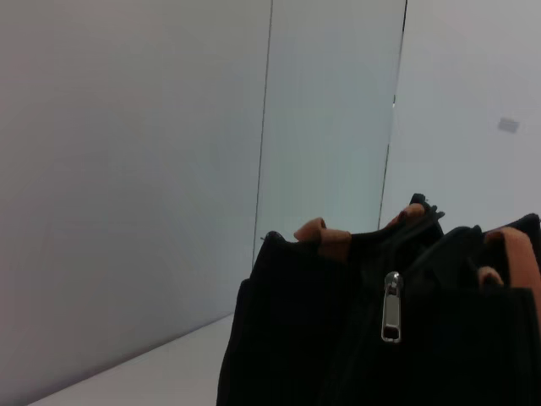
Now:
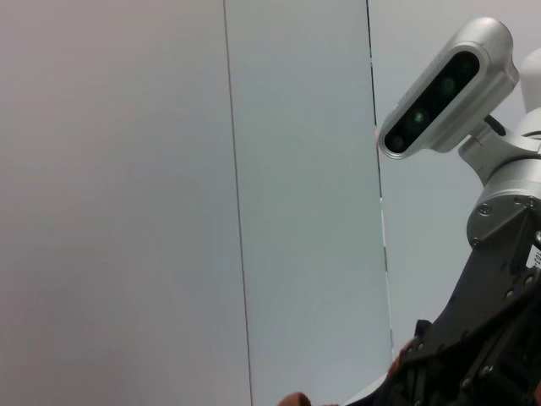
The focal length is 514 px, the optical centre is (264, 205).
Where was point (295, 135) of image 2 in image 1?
[327, 20]
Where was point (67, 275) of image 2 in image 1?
[116, 116]
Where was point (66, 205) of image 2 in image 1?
[119, 53]
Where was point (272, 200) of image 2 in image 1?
[296, 81]
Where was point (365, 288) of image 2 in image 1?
[364, 178]
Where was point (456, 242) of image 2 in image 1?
[456, 148]
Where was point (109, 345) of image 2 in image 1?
[145, 184]
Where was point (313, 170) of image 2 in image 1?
[337, 58]
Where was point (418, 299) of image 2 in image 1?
[410, 195]
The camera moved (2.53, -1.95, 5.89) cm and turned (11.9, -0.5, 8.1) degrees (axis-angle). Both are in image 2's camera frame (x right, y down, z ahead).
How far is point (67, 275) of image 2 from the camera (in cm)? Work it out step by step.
Match in image 1: (116, 116)
Lens distortion: small
With the camera's turn undone = (116, 116) rotated by (-11.9, 0.5, -8.1) degrees = (119, 244)
Disparity in x = 119 - 67 = 52 px
Pixels from centre = 119 - 264 = -145 px
Depth = (focal length × move right - pixels from centre × move ahead) / disparity = (514 × 2.53 - (-145) × 5.89) / 52 = (1300.42 - (-854.05)) / 52 = 2154.47 / 52 = 41.4 cm
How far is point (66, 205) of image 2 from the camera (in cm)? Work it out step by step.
Match in image 1: (119, 53)
Lens distortion: small
With the camera's turn undone = (119, 53) rotated by (-11.9, 0.5, -8.1) degrees = (117, 184)
Disparity in x = 117 - 66 = 51 px
Pixels from centre = 117 - 264 = -147 px
Depth = (focal length × move right - pixels from centre × move ahead) / disparity = (514 × 2.53 - (-147) × 5.89) / 51 = (1300.42 - (-865.83)) / 51 = 2166.25 / 51 = 42.5 cm
